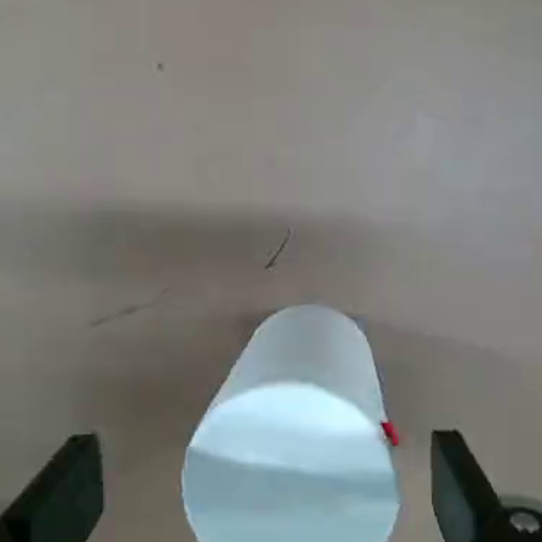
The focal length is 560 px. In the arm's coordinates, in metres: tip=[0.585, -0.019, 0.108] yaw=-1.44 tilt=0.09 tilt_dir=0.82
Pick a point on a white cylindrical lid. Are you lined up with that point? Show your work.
White cylindrical lid: at (297, 468)
Spot straight below the gripper: (271, 436)
Error right in the picture: about 0.009 m
Error up in the picture: about -0.003 m
Picture right, in the arm's axes = (cos(yaw), sin(yaw)) = (cos(-1.44), sin(-1.44)) = (0.130, -0.991)
Picture up, in the arm's axes = (-sin(yaw), cos(yaw)) = (0.991, 0.130)
Move = error right * picture right + error up * picture up = 0.009 * (0.130, -0.991) + (-0.003) * (0.991, 0.130) = (-0.002, -0.009) m
Target = tip + move = (0.585, -0.019) + (-0.002, -0.009) = (0.583, -0.028) m
Distance to move = sqrt((-0.002)^2 + (-0.009)^2) = 0.009 m
Lined up (within 0.02 m)? 0.009 < 0.02, so yes
